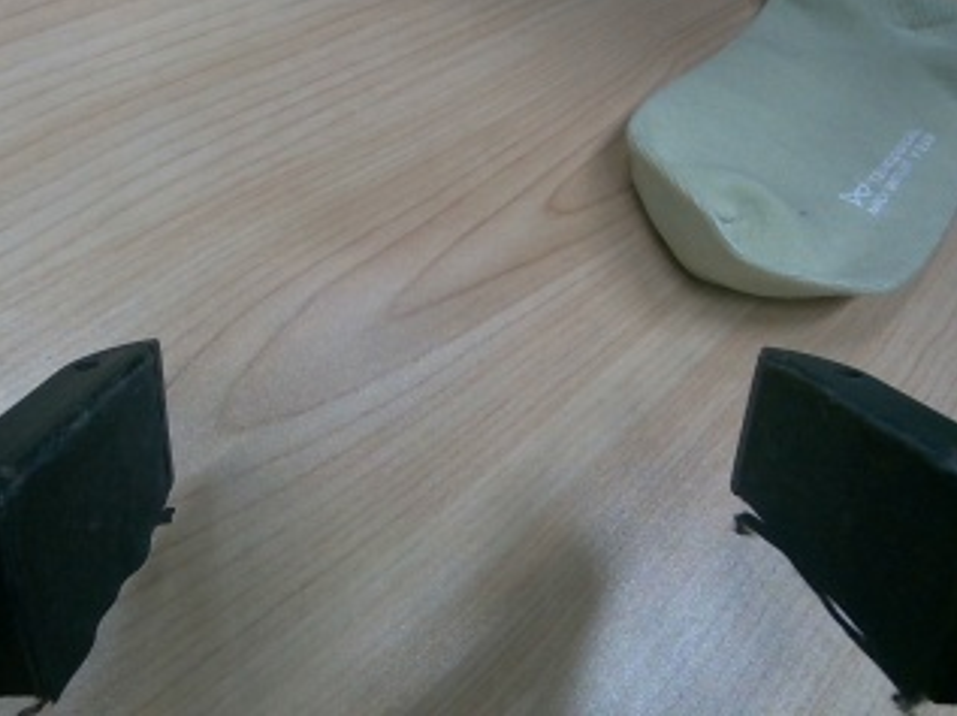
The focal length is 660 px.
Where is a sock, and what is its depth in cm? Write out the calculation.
Pixel: (807, 149)
Opposite edges: (725, 51), (941, 234)
Size in pixels = sqrt((941 - 725)**2 + (234 - 51)**2) = 283 px
Physical size ~ 8.0 cm
Depth = focal length * physical size / size in pixels = 660 * 8.0 / 283 = 18.7 cm
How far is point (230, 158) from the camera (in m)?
0.14
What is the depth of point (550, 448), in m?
0.12
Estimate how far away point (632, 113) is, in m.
0.18
